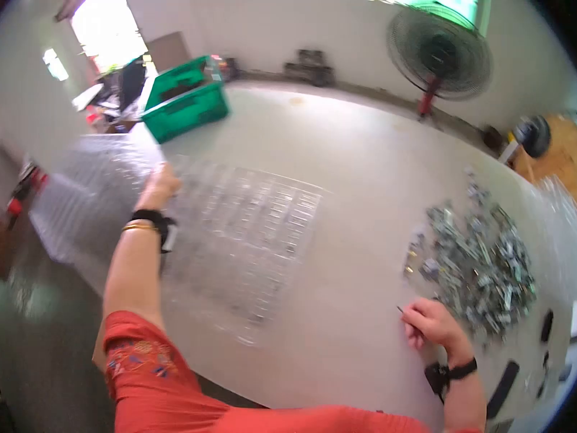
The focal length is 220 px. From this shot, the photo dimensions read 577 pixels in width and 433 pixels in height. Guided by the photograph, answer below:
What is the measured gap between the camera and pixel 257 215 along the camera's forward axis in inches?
18.37

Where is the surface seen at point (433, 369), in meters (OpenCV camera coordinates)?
(0.292, 0.293, 0.287)

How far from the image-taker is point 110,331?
179mm

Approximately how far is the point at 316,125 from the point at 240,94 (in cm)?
30.9

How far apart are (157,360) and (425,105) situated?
4.093 ft

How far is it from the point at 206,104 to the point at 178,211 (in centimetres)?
36.7

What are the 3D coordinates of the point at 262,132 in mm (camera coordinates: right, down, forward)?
(-80, -271, 678)

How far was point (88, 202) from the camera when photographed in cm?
35.1

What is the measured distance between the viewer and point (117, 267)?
24.4 cm

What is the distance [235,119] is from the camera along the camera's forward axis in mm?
682

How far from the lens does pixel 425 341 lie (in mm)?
318

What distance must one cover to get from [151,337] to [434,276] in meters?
0.52

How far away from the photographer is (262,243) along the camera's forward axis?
44.0 cm

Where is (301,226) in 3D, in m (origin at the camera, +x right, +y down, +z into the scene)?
(0.027, 0.020, 0.453)

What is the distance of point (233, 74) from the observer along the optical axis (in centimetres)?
225.7

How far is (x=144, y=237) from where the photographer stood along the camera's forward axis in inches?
11.50
